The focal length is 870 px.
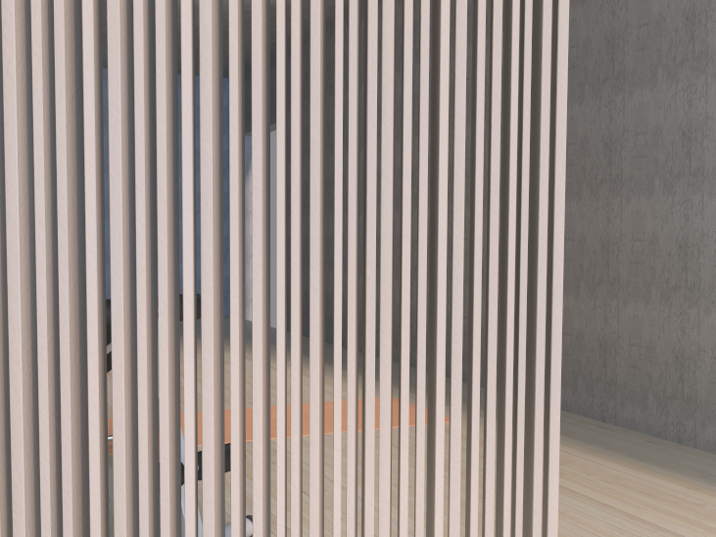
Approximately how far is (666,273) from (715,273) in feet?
0.91

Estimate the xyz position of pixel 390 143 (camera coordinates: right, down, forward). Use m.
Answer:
(0.04, -0.17, 1.21)

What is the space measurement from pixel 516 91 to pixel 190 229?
532 millimetres

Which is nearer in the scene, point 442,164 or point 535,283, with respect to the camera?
point 442,164

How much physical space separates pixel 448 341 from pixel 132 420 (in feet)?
15.6

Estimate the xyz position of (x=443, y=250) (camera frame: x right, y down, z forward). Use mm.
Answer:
(122, -26, 1252)

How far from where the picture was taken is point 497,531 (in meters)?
1.36

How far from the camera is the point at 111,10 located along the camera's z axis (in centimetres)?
105

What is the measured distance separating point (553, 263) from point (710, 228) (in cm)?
274

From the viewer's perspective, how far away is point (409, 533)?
270 centimetres

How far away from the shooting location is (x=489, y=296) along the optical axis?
129cm

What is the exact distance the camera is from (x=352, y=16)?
1181 mm

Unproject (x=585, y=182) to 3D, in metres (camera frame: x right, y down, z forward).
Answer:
(1.16, -0.44, 4.52)

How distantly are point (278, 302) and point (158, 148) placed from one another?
25cm

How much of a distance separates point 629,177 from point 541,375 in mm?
3130

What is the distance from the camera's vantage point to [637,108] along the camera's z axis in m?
4.19

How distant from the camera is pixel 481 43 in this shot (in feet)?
4.16

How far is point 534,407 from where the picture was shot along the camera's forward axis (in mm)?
1340

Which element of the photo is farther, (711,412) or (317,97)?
(711,412)

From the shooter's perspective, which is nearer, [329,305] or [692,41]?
[692,41]

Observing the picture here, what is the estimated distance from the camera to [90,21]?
1.03m

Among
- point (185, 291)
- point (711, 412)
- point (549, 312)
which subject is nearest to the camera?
point (185, 291)

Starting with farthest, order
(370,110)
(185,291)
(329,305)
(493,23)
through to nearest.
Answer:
(329,305), (493,23), (370,110), (185,291)
